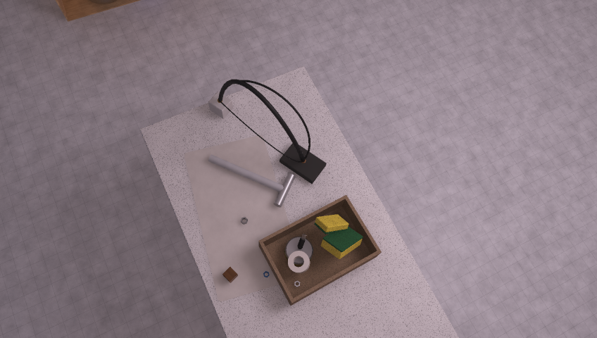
From the camera's viewpoint, the farther of the block near <230, 274> and point <143, 209> is point <143, 209>.
From where the picture was taken, the hammer near <258, 179> is about one hundred fifty-two centimetres away.
From the lens, the sponge near <341, 242> is about one hundred thirty-seven centimetres away.
From the lens, point <319, 265> is about one hundred forty-five centimetres away.
